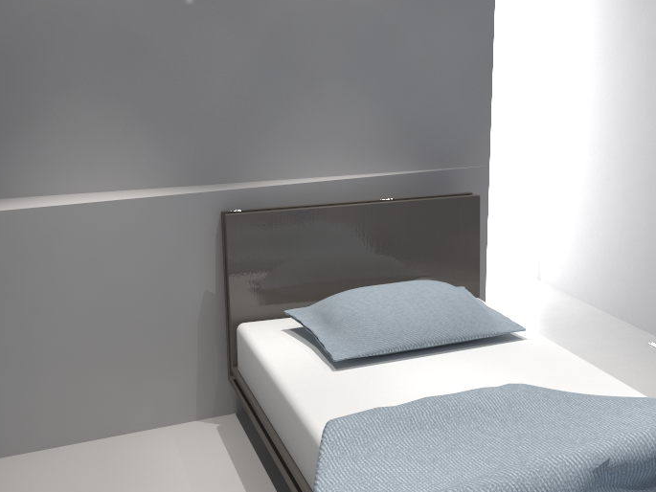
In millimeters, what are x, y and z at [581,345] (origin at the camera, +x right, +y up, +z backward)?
(1189, -464, -4116)

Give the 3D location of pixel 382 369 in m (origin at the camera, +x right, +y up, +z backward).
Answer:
(0.17, -0.39, -2.70)

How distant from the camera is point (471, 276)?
3457 mm

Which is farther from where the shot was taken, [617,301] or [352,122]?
[617,301]

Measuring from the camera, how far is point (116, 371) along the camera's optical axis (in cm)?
312

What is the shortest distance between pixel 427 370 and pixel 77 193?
143cm

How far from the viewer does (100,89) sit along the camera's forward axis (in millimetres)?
3041

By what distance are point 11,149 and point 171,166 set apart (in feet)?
1.93

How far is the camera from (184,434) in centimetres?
319

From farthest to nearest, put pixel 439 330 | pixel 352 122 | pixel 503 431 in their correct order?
pixel 352 122 → pixel 439 330 → pixel 503 431

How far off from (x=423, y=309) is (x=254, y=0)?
1308 millimetres

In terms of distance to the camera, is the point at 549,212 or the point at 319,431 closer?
the point at 319,431

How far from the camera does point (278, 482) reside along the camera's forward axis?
9.39 ft

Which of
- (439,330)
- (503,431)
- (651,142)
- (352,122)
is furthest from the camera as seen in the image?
(651,142)

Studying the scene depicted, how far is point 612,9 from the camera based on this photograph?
4.28m

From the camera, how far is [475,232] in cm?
343

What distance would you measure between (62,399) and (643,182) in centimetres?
287

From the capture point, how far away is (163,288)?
3125 millimetres

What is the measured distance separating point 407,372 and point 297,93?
1.22 metres

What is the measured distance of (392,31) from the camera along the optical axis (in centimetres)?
336

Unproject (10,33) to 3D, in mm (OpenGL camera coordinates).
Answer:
(-1119, 747, -2896)

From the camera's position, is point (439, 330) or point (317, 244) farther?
point (317, 244)

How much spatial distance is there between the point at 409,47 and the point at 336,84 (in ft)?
1.11
